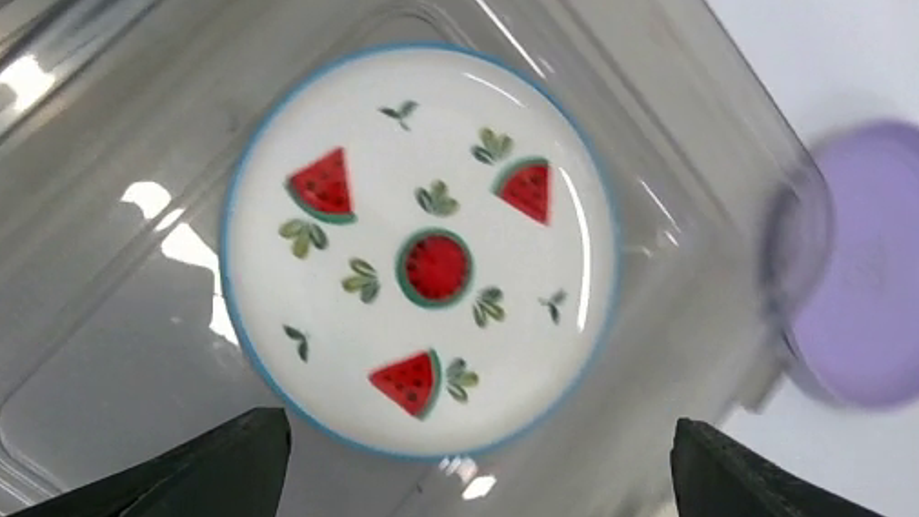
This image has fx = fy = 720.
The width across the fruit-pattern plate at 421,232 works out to 21.3 centimetres.
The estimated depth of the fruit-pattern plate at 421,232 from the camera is 36.5 centimetres.
